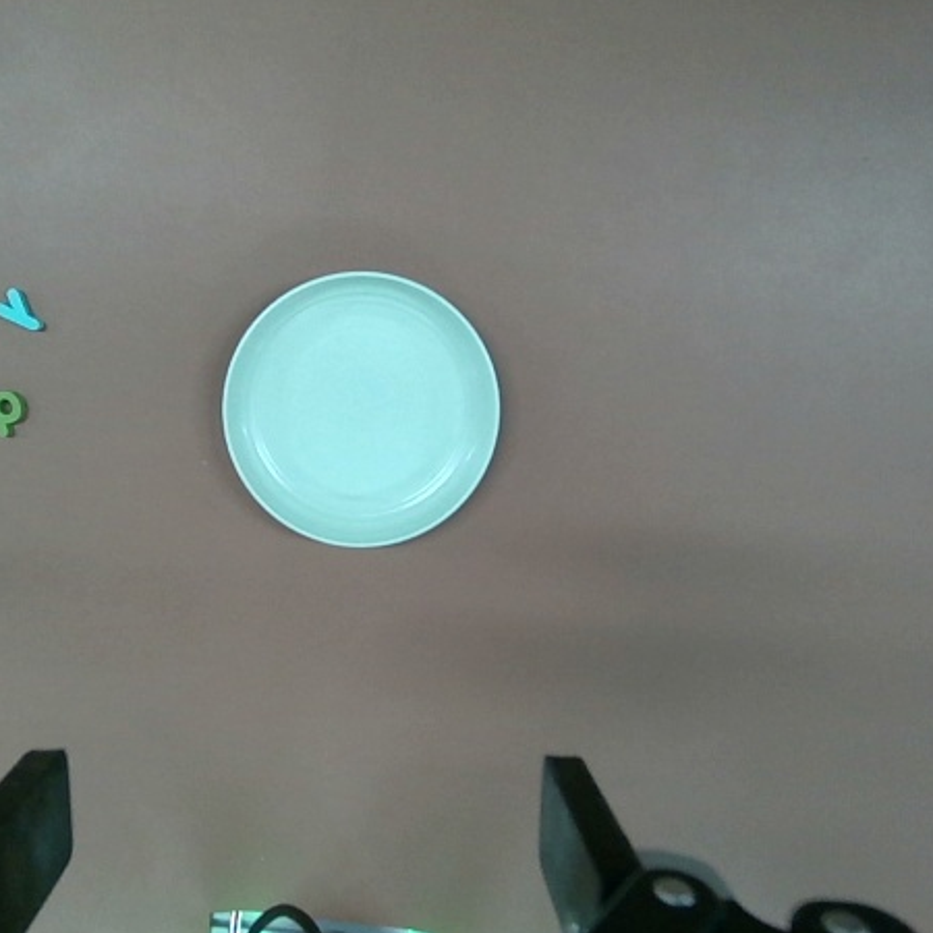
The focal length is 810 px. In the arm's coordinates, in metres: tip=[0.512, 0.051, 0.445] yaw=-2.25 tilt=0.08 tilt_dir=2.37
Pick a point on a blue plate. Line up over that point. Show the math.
Blue plate: pixel (363, 390)
Going straight down, the gripper lands at: (349, 445)
Error right in the picture ≈ 0.011 m
Error up in the picture ≈ 0.041 m
Picture right, in the arm's axes = (cos(yaw), sin(yaw)) = (cos(-2.25), sin(-2.25)) = (-0.628, -0.778)
Picture up, in the arm's axes = (-sin(yaw), cos(yaw)) = (0.778, -0.628)
Move = error right × picture right + error up × picture up = 0.011 × (-0.628, -0.778) + 0.041 × (0.778, -0.628) = (0.025, -0.034) m
Goal = tip + move = (0.512, 0.051) + (0.025, -0.034) = (0.537, 0.017) m
Distance to move = √(0.025² + (-0.034)²) = 0.042 m
Lined up already (within 0.02 m)? 0.042 ≥ 0.02, so no
